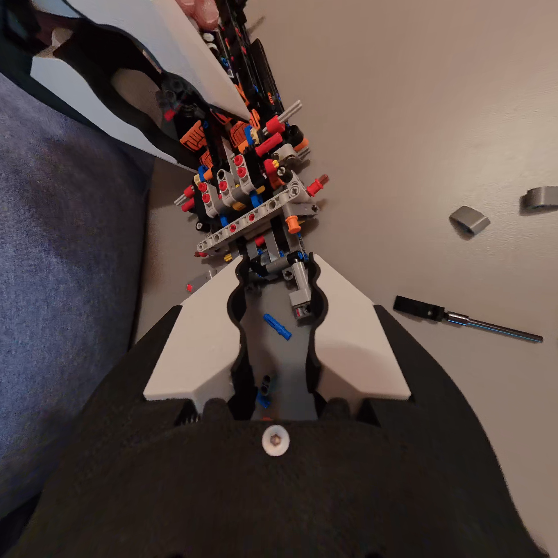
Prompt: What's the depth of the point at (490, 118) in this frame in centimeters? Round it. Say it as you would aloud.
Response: Twelve centimetres

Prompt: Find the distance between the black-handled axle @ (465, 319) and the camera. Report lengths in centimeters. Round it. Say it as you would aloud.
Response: Eleven centimetres

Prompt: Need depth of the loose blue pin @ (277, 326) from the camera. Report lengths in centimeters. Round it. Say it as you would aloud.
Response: Sixteen centimetres

